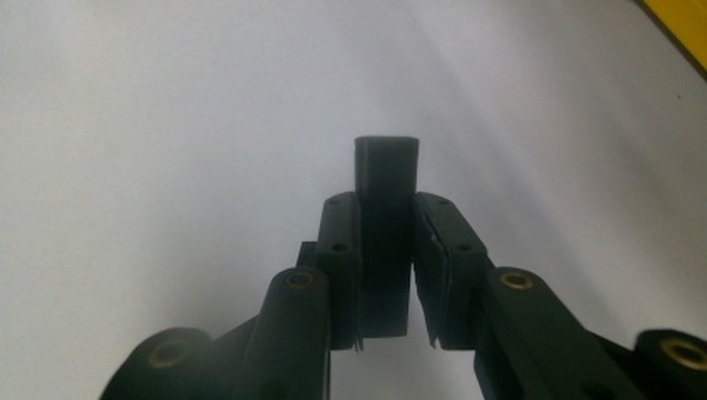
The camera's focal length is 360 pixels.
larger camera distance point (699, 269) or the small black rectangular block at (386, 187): point (699, 269)
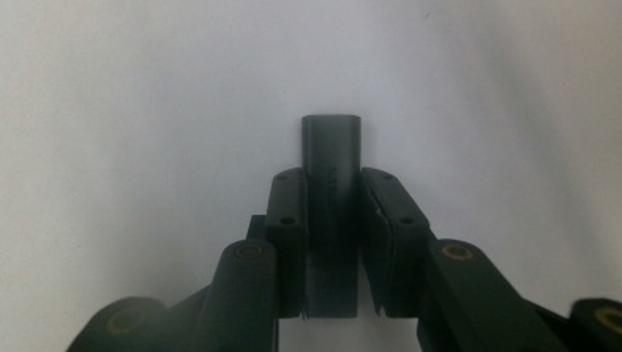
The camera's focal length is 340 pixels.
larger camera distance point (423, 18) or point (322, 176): point (423, 18)
